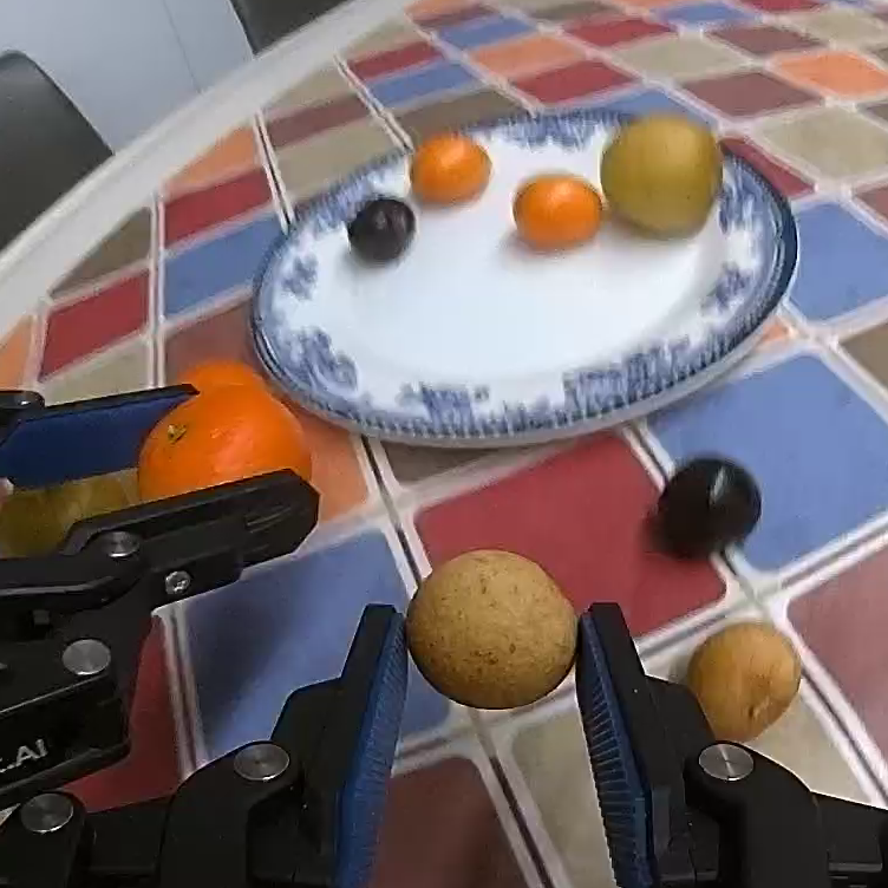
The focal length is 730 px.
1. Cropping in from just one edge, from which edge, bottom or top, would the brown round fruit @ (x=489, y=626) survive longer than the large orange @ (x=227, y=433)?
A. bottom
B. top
B.
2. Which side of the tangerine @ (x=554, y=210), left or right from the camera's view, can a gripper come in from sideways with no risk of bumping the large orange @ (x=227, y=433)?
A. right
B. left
A.
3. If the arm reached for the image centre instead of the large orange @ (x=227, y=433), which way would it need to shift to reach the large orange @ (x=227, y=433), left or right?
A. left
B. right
A.
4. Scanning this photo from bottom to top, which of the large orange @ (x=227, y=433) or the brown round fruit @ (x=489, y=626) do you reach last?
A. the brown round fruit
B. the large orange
B.
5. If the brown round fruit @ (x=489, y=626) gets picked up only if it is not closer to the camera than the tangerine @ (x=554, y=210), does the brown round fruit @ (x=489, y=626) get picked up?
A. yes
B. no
B.
